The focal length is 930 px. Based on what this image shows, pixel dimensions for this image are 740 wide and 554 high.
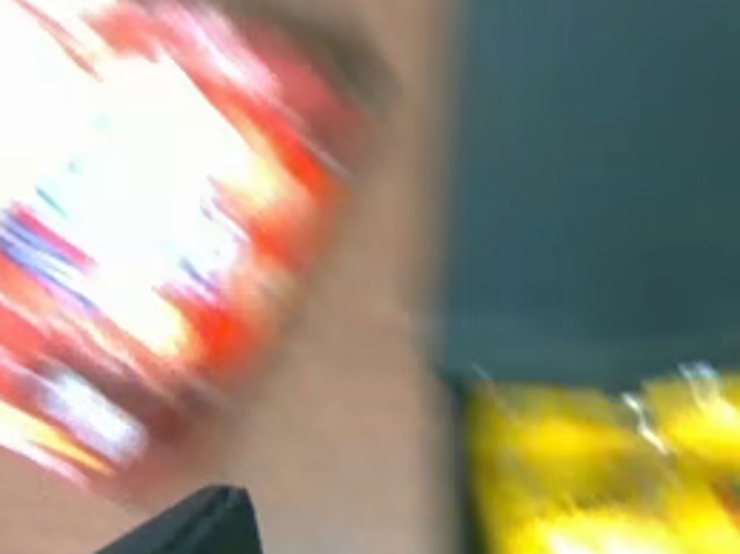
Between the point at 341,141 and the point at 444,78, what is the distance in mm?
41

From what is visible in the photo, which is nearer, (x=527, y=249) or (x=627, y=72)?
(x=527, y=249)

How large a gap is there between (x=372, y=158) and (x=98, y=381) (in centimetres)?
10.7

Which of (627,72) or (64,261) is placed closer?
(627,72)

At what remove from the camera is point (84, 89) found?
29.6 cm

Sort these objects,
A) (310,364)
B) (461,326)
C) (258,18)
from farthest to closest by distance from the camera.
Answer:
(258,18) → (310,364) → (461,326)

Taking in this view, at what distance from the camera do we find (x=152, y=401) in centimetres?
29.8

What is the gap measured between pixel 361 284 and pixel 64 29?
0.393 ft

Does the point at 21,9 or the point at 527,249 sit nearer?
the point at 527,249

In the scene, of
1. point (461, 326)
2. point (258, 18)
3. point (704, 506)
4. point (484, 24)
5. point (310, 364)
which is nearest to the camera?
point (461, 326)

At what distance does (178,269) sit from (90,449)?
0.058 m

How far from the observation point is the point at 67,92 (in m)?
0.297

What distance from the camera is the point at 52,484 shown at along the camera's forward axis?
0.326m

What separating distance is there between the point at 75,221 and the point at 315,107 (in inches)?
3.05

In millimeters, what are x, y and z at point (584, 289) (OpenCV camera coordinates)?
(53, 3, 225)

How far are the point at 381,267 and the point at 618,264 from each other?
0.344 feet

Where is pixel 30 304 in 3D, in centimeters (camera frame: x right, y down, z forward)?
(-9.2, 0.7, 28.9)

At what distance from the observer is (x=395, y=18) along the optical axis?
328 mm

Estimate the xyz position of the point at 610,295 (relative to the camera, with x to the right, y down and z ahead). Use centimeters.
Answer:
(5.8, 0.5, 22.2)

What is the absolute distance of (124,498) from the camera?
32.1cm

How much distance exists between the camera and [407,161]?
1.046 feet

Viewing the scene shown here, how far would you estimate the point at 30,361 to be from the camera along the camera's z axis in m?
0.289

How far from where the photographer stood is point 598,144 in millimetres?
250
